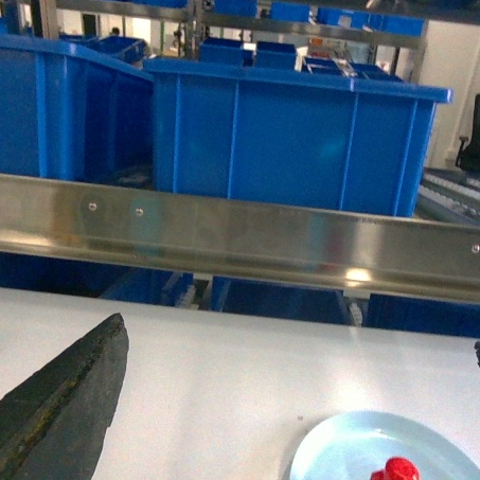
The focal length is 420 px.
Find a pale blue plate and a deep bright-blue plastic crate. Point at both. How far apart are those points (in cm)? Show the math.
Pale blue plate: at (351, 445), depth ≈ 41.0 cm
Deep bright-blue plastic crate: at (252, 135), depth ≈ 48.5 cm
Gap across the image ≈ 33.5 cm
Depth gap = 48.5 - 41.0 = 7.5 cm
Distance = sqrt(gap across the image^2 + depth gap^2) = sqrt(33.5^2 + 7.5^2) = 34.3 cm
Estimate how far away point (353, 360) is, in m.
0.532
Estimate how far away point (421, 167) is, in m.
0.495
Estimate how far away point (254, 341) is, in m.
0.545
